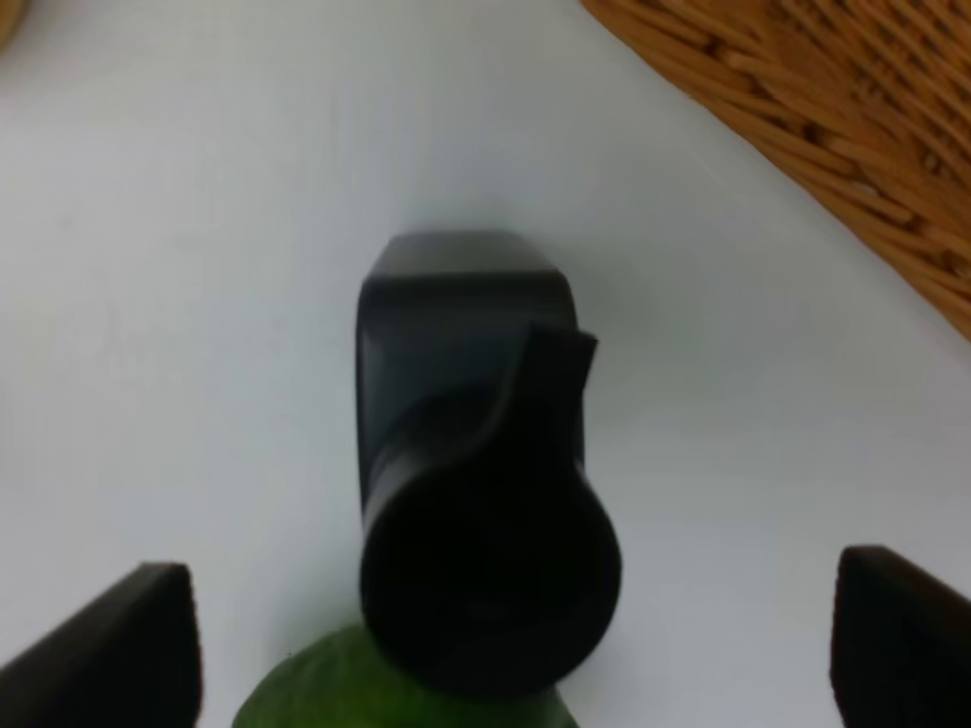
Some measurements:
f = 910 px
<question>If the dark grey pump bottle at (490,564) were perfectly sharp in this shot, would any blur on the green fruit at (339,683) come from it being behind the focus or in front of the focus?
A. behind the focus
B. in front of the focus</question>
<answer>A. behind the focus</answer>
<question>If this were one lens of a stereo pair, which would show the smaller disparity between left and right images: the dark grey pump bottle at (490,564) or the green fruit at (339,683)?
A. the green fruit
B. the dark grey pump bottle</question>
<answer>A. the green fruit</answer>
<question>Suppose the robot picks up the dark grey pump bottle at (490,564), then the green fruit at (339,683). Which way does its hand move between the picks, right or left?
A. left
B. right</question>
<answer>A. left</answer>
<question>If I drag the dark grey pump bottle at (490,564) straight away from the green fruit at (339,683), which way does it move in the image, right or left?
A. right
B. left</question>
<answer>A. right</answer>
